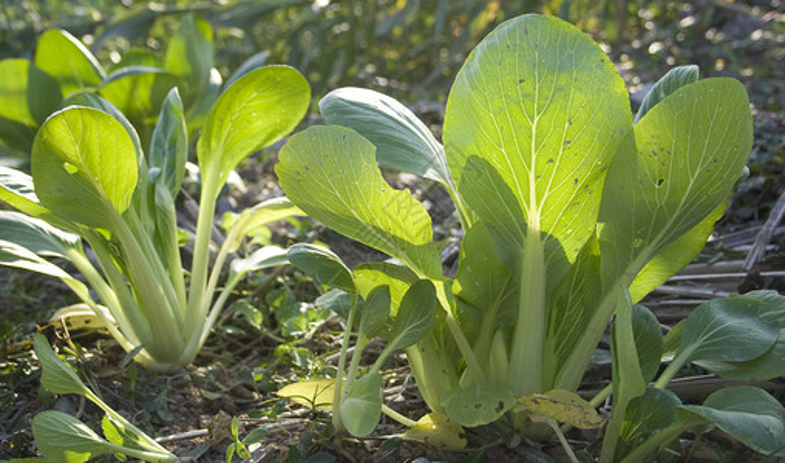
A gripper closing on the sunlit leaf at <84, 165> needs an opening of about 75 mm.
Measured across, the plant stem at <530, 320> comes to 15 mm.
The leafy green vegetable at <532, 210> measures 252 mm across.
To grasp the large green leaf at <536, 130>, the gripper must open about 100 mm.
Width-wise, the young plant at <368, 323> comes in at 91 mm.
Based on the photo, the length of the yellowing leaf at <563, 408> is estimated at 48 mm.
